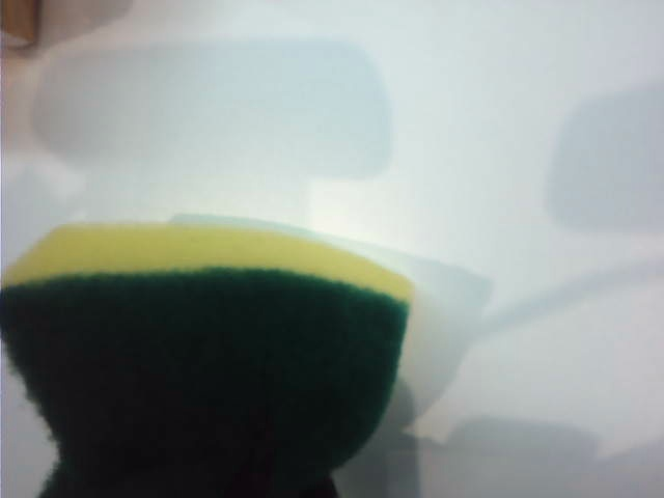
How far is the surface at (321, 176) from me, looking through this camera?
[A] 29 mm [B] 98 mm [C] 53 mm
[B]
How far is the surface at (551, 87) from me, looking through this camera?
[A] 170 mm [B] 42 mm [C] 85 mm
[C]
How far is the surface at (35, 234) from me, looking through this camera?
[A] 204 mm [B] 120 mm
[B]
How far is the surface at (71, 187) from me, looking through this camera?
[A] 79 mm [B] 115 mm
[B]
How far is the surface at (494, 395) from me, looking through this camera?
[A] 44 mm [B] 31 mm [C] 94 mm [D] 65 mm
[C]
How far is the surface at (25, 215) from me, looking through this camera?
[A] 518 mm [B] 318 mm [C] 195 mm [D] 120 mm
[D]
